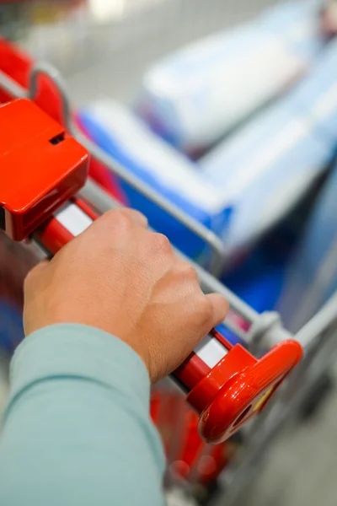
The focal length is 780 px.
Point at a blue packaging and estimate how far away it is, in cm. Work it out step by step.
Position in the image: (157, 174)
Opposite edges: (92, 104), (220, 235)
Size in pixels = √((220 - 92)² + (235 - 104)²) = 183 px
True size ≈ 24.0 cm
Depth = focal length × true size / size in pixels = 780 × 24.0 / 183 = 102.3 cm
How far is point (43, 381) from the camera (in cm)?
58.3
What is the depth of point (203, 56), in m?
1.23
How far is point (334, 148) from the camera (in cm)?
111.9
